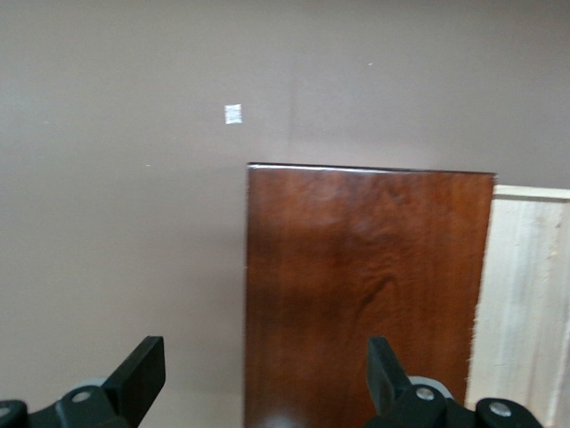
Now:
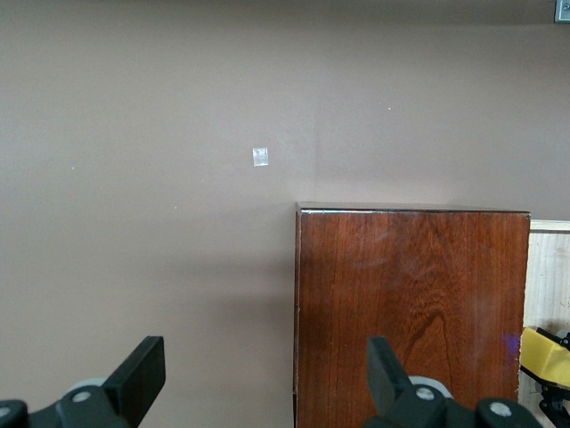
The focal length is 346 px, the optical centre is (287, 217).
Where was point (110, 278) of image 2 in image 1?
[85, 234]
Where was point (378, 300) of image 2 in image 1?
[327, 262]
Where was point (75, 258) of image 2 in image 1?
[50, 213]
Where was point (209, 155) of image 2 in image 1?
[181, 112]
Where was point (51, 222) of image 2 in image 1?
[26, 177]
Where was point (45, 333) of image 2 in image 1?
[25, 284]
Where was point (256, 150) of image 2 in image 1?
[229, 106]
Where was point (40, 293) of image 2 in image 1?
[19, 247]
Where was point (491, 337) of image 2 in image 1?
[445, 305]
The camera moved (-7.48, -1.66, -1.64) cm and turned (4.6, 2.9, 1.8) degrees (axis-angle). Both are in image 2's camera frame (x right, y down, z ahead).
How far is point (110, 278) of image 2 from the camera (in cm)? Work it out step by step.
Match in image 1: (85, 234)
Lens distortion: small
Without the rotation = (85, 234) rotated by (-4.6, -2.9, -1.8) degrees = (60, 270)
Disparity in x = 60 - 110 = -50 px
Pixels from centre = 60 - 287 = -227 px
Depth = (focal length * move right - pixels from centre * move ahead) / disparity = (346 * (-7.48) - (-227) * (-1.64)) / (-50) = (-2588.08 - 372.28) / (-50) = -2960.36 / (-50) = 59.2 cm
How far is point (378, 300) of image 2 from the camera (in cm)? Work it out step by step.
Match in image 1: (327, 262)
Lens distortion: small
Without the rotation = (327, 262) rotated by (-4.6, -2.9, -1.8) degrees = (312, 289)
Disparity in x = 312 - 378 = -66 px
Pixels from centre = 312 - 287 = 25 px
Depth = (focal length * move right - pixels from centre * move ahead) / disparity = (346 * (-7.48) - 25 * (-1.64)) / (-66) = (-2588.08 - (-41)) / (-66) = -2547.08 / (-66) = 38.6 cm
